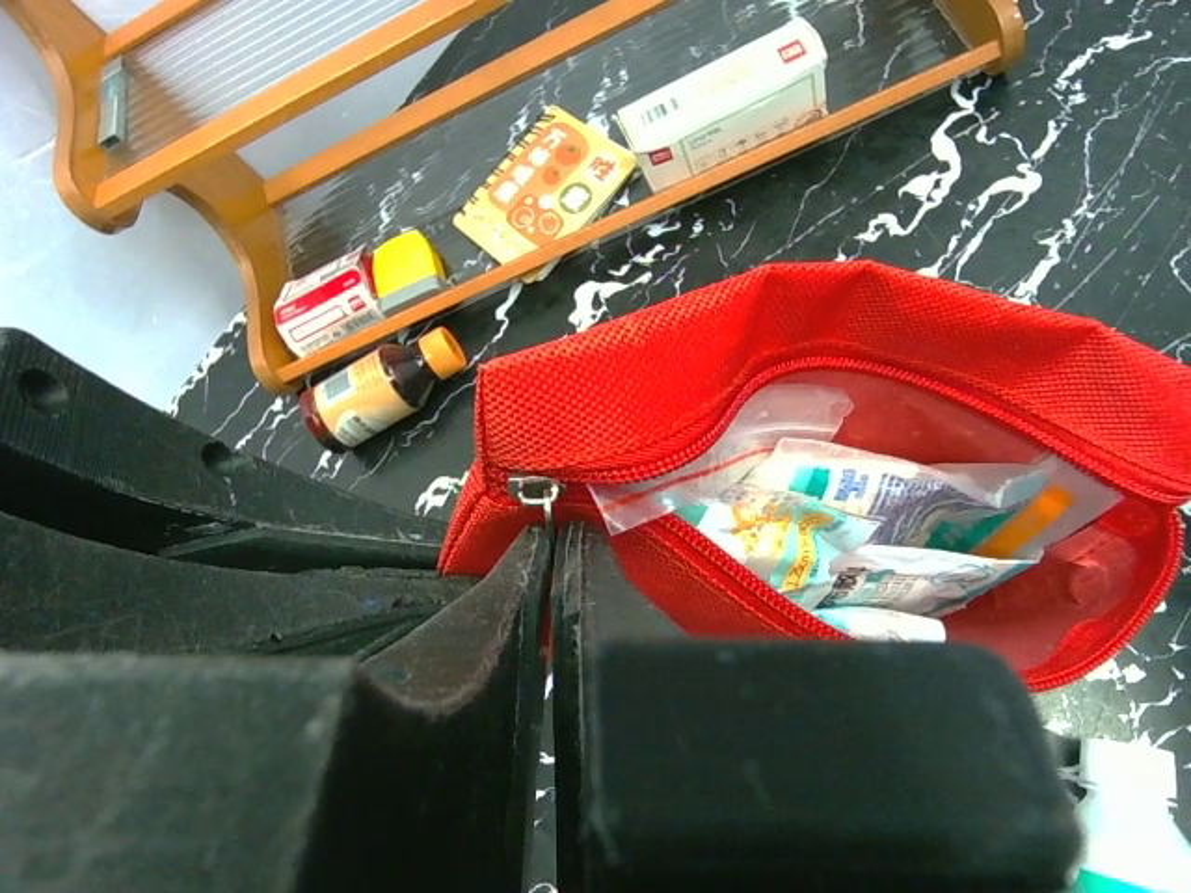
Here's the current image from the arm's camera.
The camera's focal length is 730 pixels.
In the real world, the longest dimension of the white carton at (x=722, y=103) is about 110 millimeters.
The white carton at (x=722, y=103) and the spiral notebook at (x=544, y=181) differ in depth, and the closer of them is the white carton.
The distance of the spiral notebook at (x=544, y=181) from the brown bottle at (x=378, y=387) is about 172 millimeters.
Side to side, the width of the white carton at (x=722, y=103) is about 50 millimeters.
